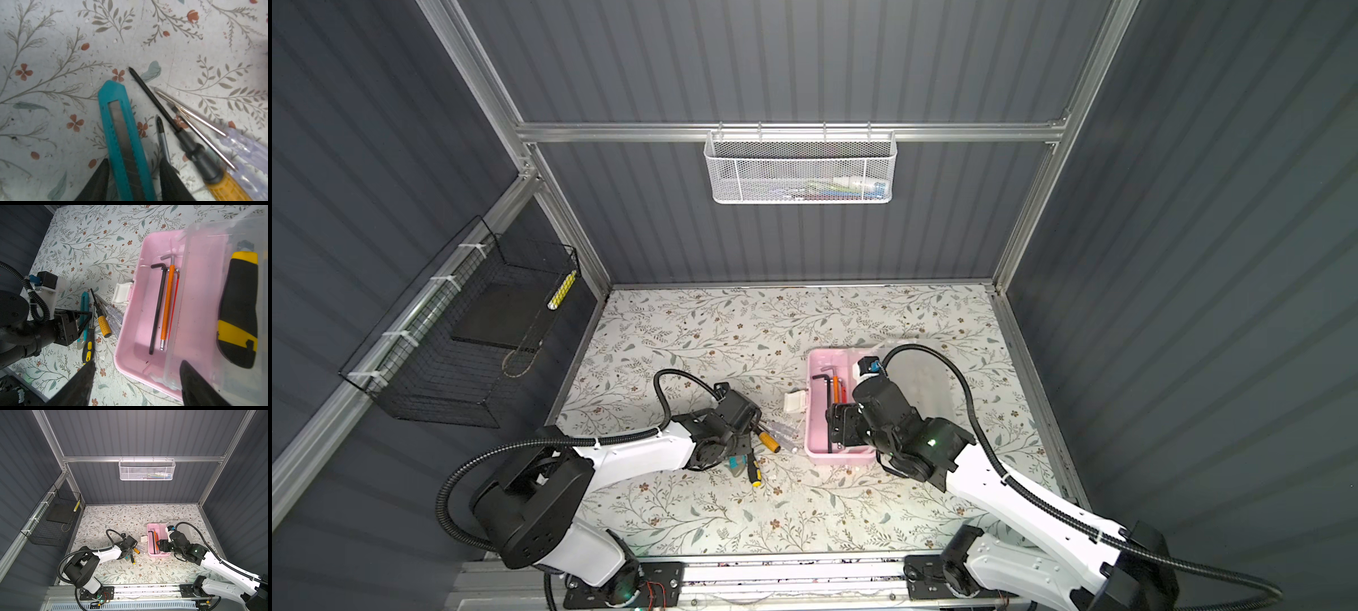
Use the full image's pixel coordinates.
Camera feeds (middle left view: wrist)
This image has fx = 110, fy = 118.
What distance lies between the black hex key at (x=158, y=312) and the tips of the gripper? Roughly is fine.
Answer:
about 173 mm
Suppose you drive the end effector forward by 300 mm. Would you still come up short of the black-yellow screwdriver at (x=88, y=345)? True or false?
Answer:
false
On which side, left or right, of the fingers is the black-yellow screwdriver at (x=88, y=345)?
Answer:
left
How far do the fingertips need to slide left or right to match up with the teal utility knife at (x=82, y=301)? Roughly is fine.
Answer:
161 mm left
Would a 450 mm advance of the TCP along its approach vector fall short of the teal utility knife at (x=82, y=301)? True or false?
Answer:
false
